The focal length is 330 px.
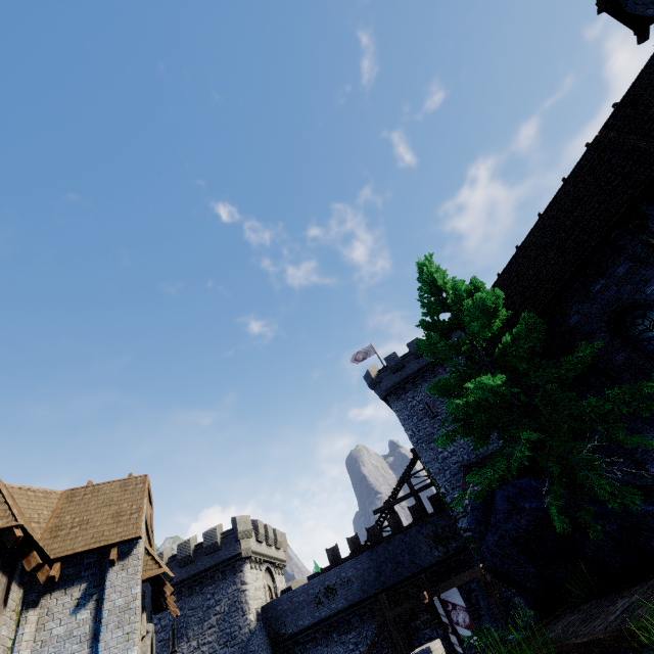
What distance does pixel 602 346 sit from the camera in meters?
9.01

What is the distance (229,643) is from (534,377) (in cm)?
3098

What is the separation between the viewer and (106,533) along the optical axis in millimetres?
11352

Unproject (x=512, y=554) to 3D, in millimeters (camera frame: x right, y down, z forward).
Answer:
(4196, 5144, 7398)

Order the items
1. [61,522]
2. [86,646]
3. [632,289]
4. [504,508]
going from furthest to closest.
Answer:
[61,522] → [86,646] → [632,289] → [504,508]

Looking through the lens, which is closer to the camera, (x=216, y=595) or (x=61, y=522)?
(x=61, y=522)

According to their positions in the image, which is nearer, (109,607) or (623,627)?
(623,627)

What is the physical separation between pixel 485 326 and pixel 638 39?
11.9 m

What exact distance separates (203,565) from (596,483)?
3251 cm

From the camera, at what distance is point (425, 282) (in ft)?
35.9

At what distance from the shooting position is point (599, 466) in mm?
6750

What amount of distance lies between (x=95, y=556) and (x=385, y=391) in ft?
78.3

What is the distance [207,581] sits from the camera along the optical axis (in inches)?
1096

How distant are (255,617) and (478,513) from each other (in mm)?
26400

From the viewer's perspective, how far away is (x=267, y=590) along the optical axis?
2927 cm

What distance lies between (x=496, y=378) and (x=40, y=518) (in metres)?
15.9

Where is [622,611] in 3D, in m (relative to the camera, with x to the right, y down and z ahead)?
(4.23, 4.07, 4.68)

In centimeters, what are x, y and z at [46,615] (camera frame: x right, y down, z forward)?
(-836, 861, 975)

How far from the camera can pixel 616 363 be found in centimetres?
873

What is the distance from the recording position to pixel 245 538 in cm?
2895

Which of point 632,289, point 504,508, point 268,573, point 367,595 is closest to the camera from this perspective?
point 504,508

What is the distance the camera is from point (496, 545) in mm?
7617

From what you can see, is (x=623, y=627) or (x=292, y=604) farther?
(x=292, y=604)
